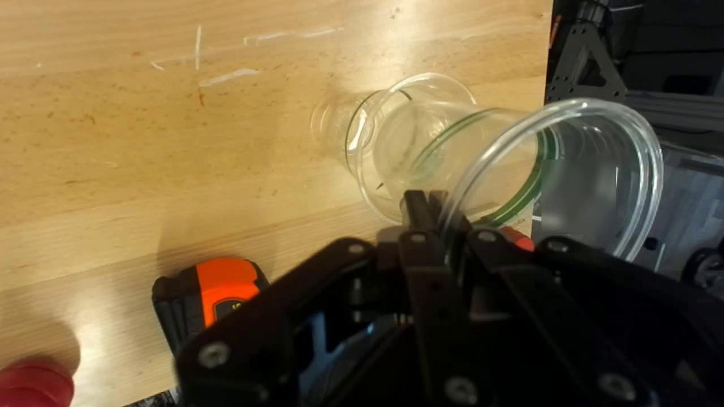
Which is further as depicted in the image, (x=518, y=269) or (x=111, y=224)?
(x=111, y=224)

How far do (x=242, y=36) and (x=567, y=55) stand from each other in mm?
1466

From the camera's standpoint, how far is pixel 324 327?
0.348ft

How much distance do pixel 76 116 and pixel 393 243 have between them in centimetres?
25.5

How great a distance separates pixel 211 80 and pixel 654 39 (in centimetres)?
213.7

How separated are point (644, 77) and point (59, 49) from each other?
2.20m

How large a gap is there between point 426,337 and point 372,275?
0.137ft

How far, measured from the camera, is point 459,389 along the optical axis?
0.218 ft

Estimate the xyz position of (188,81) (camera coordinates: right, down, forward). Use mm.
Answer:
(-125, -89, 297)

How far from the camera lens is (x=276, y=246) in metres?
0.36

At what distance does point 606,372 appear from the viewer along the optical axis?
6.9 centimetres

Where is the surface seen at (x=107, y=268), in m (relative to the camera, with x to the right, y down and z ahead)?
(-0.189, 0.047, 0.307)

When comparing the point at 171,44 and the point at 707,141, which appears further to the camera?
the point at 707,141

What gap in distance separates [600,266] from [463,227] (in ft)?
0.14

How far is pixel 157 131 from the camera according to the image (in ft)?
0.97

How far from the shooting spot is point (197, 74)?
298 mm

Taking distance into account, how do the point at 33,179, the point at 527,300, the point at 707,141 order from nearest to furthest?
the point at 527,300, the point at 33,179, the point at 707,141

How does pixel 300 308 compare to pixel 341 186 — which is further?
pixel 341 186

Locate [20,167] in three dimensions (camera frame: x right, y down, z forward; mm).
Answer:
(-222, -25, 270)

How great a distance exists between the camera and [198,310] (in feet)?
0.92

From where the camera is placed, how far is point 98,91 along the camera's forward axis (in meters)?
0.28

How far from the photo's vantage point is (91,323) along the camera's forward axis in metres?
0.31

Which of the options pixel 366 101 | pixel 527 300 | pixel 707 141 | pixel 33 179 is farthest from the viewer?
pixel 707 141
